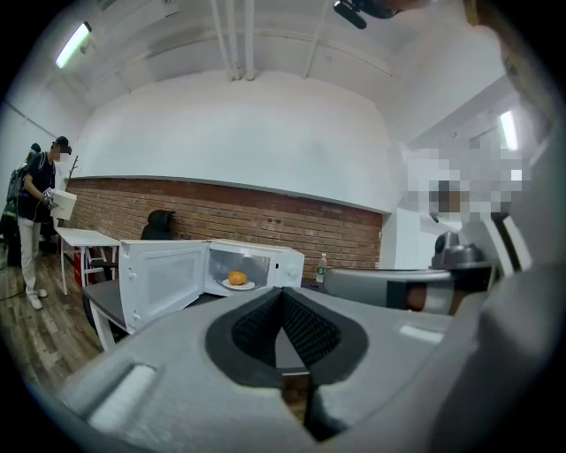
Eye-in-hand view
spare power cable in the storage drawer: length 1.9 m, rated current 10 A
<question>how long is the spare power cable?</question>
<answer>1.9 m</answer>
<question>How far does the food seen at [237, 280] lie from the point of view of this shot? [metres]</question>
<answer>0.58</answer>
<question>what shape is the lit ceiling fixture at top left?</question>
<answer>It's a long, narrow bar.</answer>
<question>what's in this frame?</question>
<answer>A fisheye gripper-camera view of a room with an open white microwave holding a plate of orange-brown food, a brick-and-white wall behind it, and a person standing at the left.</answer>
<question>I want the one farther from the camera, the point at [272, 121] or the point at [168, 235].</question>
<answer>point at [272, 121]</answer>
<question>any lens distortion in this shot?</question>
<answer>Yes, strong fisheye with dark corners</answer>
